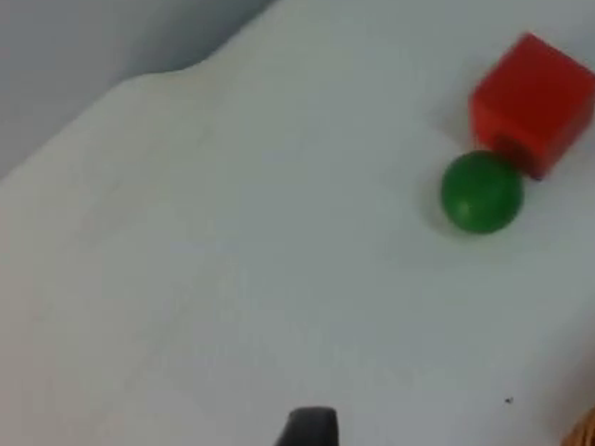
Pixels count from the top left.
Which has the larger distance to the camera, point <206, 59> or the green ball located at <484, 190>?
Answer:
point <206, 59>
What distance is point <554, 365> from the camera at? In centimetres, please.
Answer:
44 cm
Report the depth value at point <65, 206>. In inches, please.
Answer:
21 in
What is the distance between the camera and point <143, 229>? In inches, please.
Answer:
20 in
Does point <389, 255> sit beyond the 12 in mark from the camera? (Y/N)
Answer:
Y
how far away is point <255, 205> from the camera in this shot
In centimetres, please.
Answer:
51 cm
